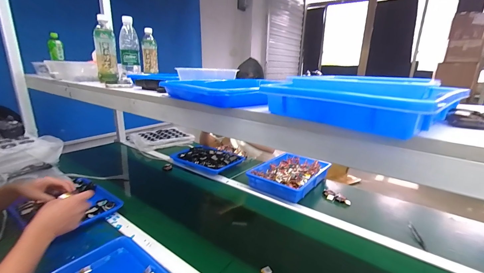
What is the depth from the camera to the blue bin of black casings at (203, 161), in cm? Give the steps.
Opposite edges: (170, 156), (245, 158)
Physical size across the line of sight ≈ 38.9 cm
Size in the image = √((245 − 170)² + (158 − 156)²) = 75 px
Focal length ≈ 240 px
Depth = focal length × physical size / size in the image = 240 × 38.9 / 75 = 124.5 cm
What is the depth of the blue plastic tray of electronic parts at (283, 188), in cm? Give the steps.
Opposite edges: (245, 174), (331, 163)
Physical size across the line of sight ≈ 38.7 cm
Size in the image = √((331 − 245)² + (174 − 163)²) = 87 px
Depth = focal length × physical size / size in the image = 240 × 38.7 / 87 = 106.8 cm
